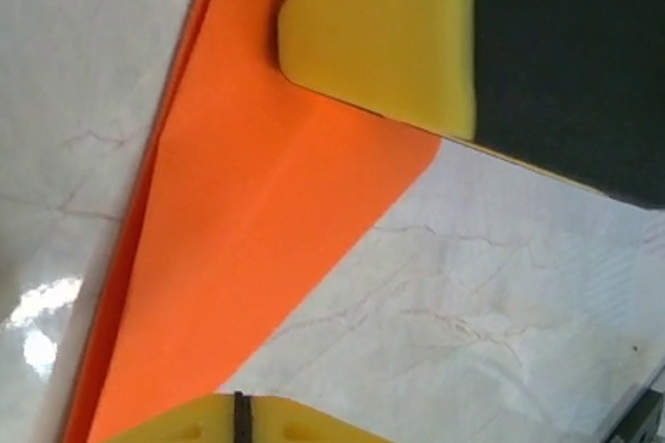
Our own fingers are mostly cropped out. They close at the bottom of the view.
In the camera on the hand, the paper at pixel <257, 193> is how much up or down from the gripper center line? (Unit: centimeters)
1.0 cm up.
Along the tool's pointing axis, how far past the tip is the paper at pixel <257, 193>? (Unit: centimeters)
Roughly 5.2 cm.
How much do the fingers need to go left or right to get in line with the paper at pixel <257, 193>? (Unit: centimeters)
0.3 cm to the right.
